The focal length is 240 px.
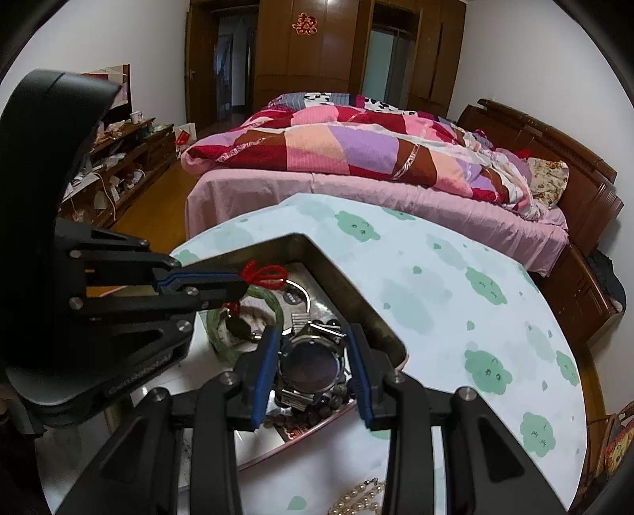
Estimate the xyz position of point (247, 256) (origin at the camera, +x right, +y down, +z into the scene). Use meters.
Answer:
(-0.053, -0.012, 0.206)

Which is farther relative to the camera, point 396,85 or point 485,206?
point 396,85

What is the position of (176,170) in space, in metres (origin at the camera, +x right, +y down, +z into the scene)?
(-1.184, -0.887, 1.798)

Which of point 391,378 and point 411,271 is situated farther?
point 411,271

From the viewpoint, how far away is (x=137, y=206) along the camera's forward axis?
1.381 m

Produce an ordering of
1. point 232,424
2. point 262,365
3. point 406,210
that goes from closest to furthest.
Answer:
1. point 232,424
2. point 262,365
3. point 406,210

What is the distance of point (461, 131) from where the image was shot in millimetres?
1113

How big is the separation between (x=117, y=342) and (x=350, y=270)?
22.0cm

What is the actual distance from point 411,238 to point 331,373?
0.795 ft

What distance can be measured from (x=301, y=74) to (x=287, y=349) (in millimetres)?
3203

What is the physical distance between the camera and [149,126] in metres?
1.351

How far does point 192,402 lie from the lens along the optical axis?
0.068 m

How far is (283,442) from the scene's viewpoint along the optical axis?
0.133m

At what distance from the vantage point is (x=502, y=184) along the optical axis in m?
0.831

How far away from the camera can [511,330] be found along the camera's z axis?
0.203m

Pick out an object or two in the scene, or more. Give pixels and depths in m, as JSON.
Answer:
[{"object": "watch", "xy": [311, 363], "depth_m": 0.114}, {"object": "desk", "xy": [455, 285], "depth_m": 0.249}]

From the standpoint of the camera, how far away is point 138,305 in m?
0.085

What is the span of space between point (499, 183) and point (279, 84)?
2699 millimetres
